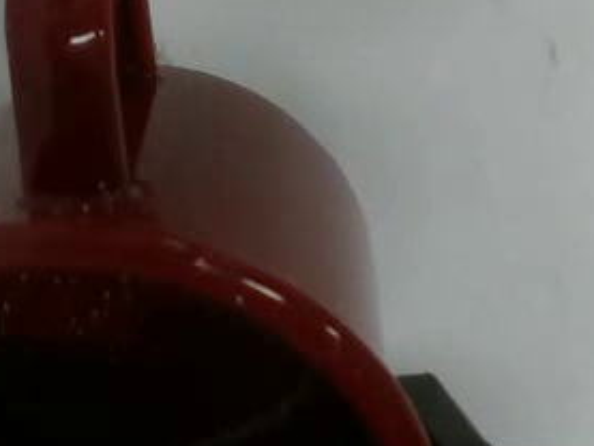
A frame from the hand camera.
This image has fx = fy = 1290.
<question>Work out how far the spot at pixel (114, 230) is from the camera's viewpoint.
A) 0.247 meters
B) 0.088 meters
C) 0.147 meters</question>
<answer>C</answer>
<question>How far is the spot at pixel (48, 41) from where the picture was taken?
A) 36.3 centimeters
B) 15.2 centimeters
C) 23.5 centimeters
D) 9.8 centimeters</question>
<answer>B</answer>
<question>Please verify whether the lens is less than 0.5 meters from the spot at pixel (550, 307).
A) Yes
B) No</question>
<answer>A</answer>
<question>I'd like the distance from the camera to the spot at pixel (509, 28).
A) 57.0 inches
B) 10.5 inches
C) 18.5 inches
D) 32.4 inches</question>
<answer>B</answer>
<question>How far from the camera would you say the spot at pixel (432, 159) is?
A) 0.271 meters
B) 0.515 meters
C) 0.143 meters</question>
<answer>A</answer>
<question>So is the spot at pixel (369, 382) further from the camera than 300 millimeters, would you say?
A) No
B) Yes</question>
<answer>A</answer>
